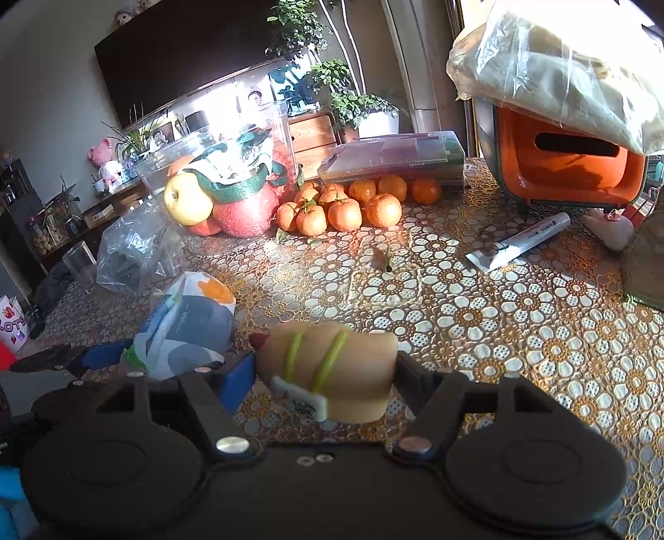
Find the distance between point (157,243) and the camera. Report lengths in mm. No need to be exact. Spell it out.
Three hundred fifty-six millimetres.
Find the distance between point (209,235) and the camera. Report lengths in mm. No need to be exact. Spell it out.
Four hundred eleven millimetres.
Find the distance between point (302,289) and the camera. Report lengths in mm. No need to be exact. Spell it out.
Two hundred sixty-eight millimetres.
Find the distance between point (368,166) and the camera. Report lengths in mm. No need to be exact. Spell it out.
Three hundred thirty-three millimetres.
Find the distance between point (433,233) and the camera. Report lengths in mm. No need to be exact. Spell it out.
Two hundred eighty-three millimetres.
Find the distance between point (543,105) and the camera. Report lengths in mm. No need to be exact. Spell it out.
One hundred sixty-four millimetres.
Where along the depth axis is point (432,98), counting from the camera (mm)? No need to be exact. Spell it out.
One thousand one hundred sixty-three millimetres.
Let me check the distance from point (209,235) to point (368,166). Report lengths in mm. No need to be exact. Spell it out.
Two hundred thirty-five millimetres.
